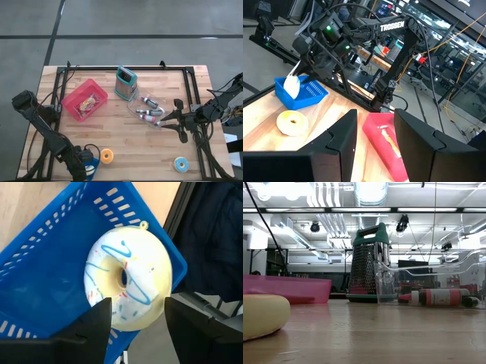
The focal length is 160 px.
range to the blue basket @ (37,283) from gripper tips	9.5 cm
